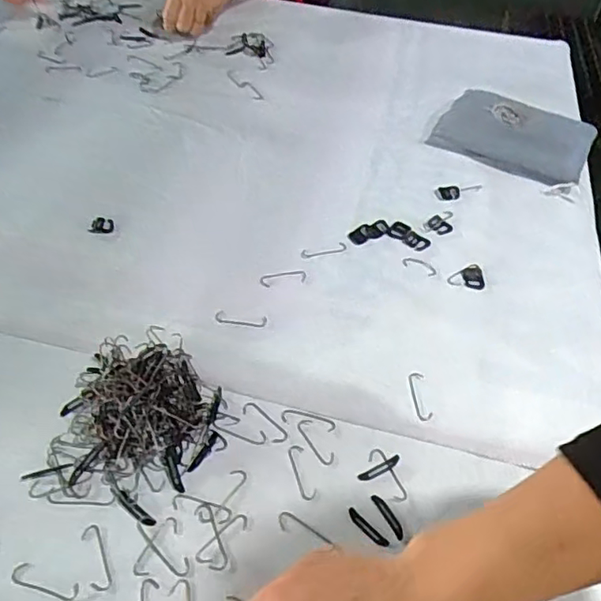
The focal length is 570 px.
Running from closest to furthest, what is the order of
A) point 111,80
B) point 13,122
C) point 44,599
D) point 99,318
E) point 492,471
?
point 44,599 → point 492,471 → point 99,318 → point 13,122 → point 111,80

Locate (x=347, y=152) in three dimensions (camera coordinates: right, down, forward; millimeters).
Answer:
(53, -169, 655)

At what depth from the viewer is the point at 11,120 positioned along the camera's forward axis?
0.650 metres

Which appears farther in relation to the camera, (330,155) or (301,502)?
(330,155)

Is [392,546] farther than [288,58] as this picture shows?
No

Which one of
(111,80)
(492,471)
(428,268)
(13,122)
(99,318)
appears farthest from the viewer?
(111,80)

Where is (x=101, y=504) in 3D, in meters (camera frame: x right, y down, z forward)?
(-0.135, 0.139, 0.389)

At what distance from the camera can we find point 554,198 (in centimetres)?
61.8

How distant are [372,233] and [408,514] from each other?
28.1 cm

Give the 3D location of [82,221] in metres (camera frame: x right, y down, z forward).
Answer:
(-0.215, -0.078, 0.568)

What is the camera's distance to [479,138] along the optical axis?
66.9cm

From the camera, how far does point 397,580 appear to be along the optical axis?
264 mm

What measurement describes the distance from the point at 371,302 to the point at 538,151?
303 millimetres

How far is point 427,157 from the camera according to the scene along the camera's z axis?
667mm

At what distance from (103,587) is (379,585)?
0.189 m

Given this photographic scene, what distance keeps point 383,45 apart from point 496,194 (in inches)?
13.46

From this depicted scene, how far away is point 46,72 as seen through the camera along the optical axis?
0.735 metres

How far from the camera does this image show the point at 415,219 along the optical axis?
1.936 feet

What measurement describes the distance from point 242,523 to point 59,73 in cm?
62.4

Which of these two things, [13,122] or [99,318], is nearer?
[99,318]

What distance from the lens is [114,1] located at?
86.9 cm

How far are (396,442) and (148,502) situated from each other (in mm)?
183

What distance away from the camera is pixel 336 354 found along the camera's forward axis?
1.568ft
